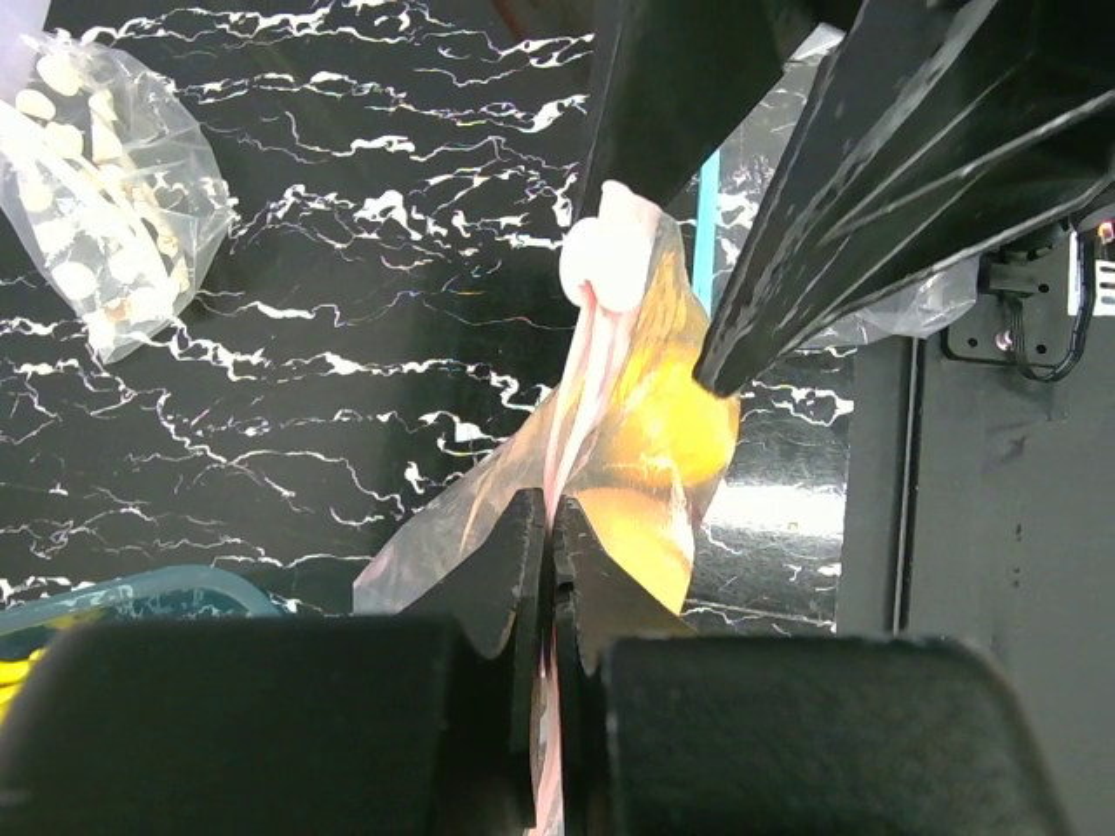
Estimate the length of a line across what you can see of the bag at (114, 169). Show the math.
Actual size ~ 16.5 cm
Edge pixels: (17, 233), (193, 117)
Apparent size = sqrt((193 - 17)**2 + (233 - 117)**2) = 211 px
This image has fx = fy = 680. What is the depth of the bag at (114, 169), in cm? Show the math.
Depth = focal length * actual size / apparent size = 680 * 16.5 / 211 = 53.2 cm
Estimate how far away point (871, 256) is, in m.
0.13
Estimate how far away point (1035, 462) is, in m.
0.42
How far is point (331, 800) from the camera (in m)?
0.03
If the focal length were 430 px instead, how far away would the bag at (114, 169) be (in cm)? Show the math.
Depth = focal length * actual size / apparent size = 430 * 16.5 / 211 = 33.6 cm
